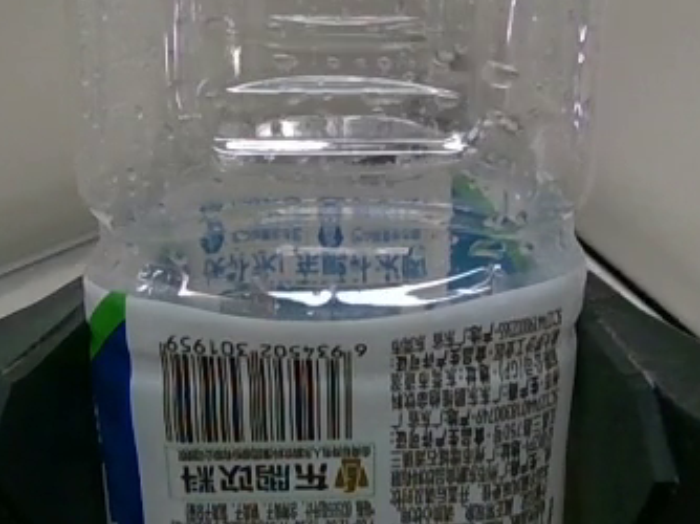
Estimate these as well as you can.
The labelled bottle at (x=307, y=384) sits 53 millimeters from the gripper's fingertips.
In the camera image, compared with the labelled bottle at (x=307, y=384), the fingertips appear higher.
